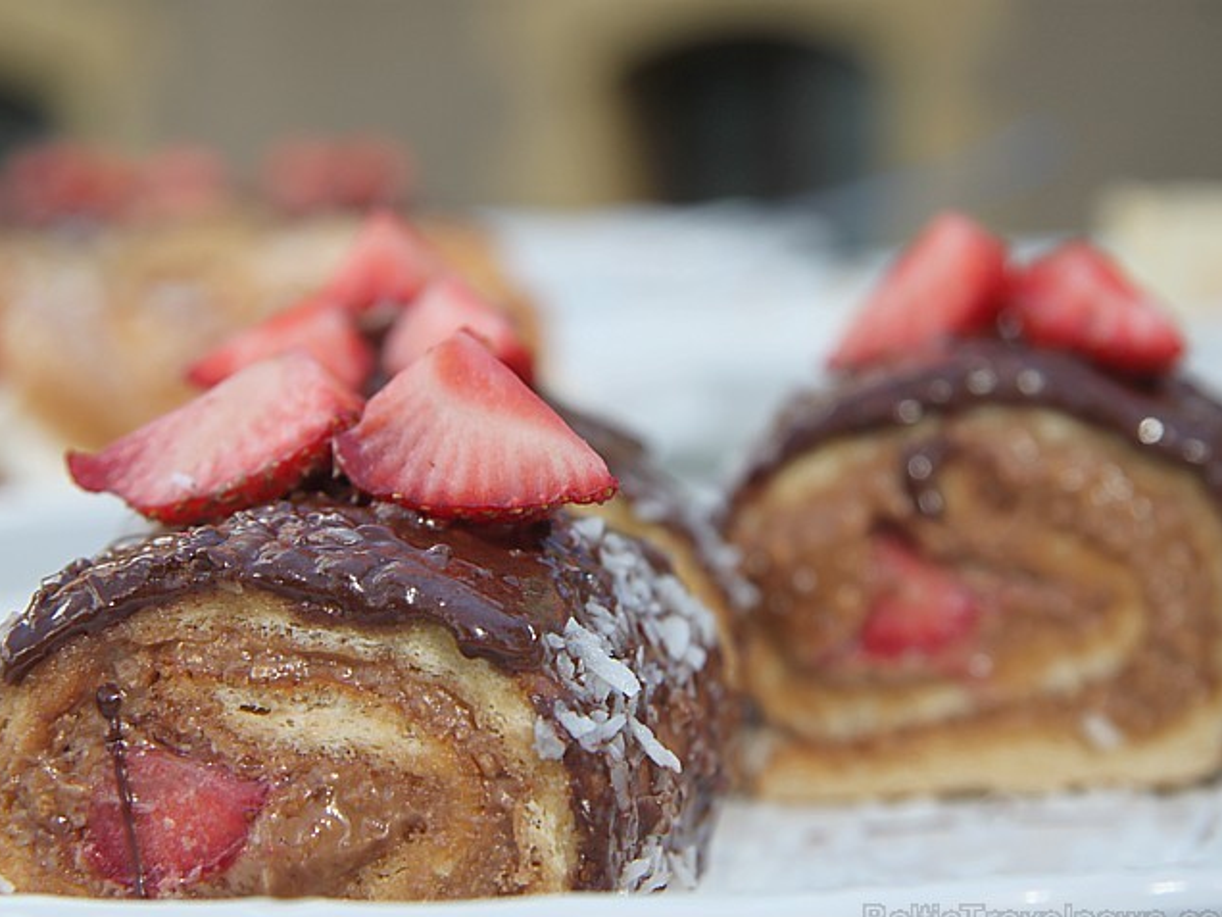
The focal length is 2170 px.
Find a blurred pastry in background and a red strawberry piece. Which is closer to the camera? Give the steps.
Blurred pastry in background: pixel (1009, 545), depth ≈ 28.0 cm
Red strawberry piece: pixel (225, 445), depth ≈ 21.8 cm
Compare the depths: 21.8 < 28.0
Closer: red strawberry piece
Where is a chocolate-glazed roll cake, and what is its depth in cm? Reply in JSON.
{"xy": [356, 677], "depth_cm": 20.6}
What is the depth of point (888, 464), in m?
0.277
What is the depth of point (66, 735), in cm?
20.9
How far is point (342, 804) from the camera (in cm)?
20.8
